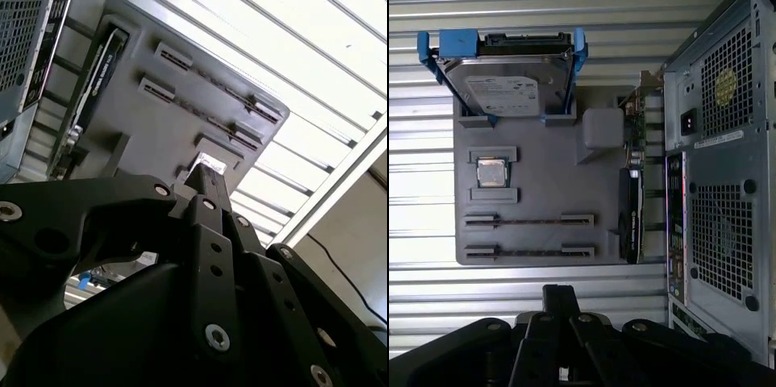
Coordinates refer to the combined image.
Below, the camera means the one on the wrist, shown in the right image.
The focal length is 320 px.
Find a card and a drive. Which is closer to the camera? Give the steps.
Card: at (630, 218), depth ≈ 29.7 cm
Drive: at (504, 84), depth ≈ 26.6 cm
Compare the depths: 26.6 < 29.7
Answer: drive
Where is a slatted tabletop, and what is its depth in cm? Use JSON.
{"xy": [408, 282], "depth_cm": 38.1}
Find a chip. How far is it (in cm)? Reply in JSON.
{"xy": [491, 171], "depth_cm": 36.1}
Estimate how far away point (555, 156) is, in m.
0.368
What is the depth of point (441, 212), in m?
0.378
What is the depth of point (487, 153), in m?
0.361
